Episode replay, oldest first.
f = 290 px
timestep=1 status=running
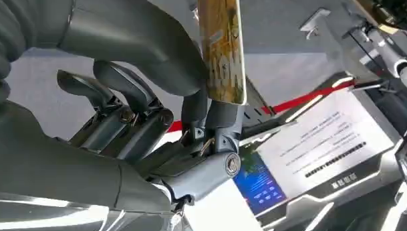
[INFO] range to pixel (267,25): 280 cm
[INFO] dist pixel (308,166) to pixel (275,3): 572 cm
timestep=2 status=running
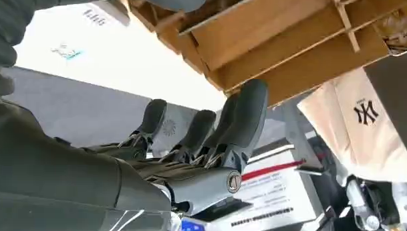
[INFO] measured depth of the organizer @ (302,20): 20 cm
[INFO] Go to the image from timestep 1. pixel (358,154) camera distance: 670 cm
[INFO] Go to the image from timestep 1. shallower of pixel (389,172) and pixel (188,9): Pixel (188,9)
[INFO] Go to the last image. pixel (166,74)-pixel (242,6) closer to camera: Pixel (242,6)
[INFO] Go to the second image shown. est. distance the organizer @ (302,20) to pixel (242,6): 4 cm
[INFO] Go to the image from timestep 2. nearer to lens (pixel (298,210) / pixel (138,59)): Pixel (138,59)
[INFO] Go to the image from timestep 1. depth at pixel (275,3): 250 cm
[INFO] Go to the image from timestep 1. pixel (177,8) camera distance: 157 cm
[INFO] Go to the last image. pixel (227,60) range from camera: 22 cm
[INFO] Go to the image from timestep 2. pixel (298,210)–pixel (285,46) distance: 775 cm
